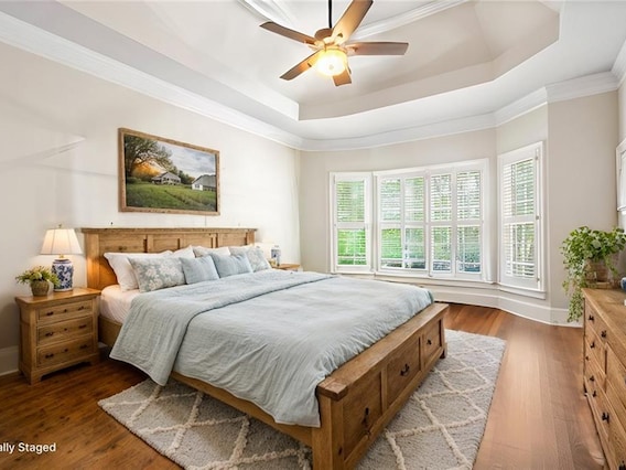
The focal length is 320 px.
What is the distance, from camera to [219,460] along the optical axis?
5.49 ft

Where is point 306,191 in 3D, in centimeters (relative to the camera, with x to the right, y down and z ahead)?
(-12, -83, 607)

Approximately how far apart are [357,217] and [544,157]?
9.34 ft

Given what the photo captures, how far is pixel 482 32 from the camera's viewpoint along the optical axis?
3.57 meters

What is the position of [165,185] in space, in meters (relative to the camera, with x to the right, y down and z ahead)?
(-1.74, -0.58, 3.76)

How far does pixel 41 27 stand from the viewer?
268cm

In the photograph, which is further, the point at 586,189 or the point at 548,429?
the point at 586,189

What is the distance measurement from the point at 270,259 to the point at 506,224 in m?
3.45

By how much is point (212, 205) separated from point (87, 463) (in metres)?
3.09

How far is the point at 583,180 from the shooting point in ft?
12.4

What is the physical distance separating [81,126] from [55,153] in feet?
1.20

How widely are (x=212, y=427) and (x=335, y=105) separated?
14.3ft

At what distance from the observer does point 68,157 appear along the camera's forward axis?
2980 millimetres

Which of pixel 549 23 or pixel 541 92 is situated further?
pixel 541 92

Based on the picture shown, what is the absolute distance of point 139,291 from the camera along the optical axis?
2888 millimetres

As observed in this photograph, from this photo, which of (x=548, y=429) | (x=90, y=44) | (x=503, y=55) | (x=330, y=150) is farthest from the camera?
(x=330, y=150)

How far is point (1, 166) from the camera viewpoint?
2.58 meters

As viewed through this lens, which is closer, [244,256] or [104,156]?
[104,156]

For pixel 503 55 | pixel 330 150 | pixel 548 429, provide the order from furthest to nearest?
pixel 330 150
pixel 503 55
pixel 548 429

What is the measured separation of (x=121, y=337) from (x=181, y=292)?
55 centimetres

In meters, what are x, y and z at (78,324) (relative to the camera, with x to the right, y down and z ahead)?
(-2.02, 0.77, 2.72)

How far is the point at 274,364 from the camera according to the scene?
168 centimetres

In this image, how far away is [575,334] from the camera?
11.8 feet
